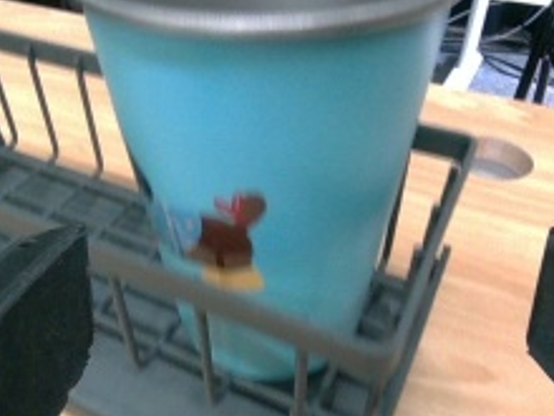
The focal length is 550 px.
How far off is the spot at pixel x=142, y=31 from whoever took this picture?
93 mm
What's the depth to the blue cup seen at x=278, y=142?
104 mm
What distance separates the spot at pixel x=275, y=170 from the camera?
109 mm
What's the depth to the spot at pixel x=263, y=374?
161 mm
Compared with the spot at pixel x=552, y=46, is the spot at pixel x=39, y=268 closer to the camera? Answer yes or no.
yes
I want to know how far the spot at pixel x=94, y=371 is from the camera.
199 mm
distance from the spot at pixel x=94, y=371 to the blue cup seen at x=278, y=142?
138 mm
Along the viewing direction, how far away is the spot at pixel x=225, y=92?
97 mm
